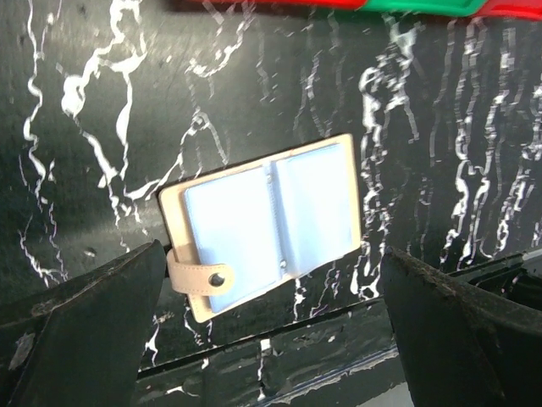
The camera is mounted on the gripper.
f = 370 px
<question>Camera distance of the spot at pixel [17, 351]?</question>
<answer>6.6 cm</answer>
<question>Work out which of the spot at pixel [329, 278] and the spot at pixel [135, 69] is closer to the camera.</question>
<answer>the spot at pixel [135, 69]</answer>
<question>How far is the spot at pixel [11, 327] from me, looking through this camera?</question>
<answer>6.6 cm</answer>
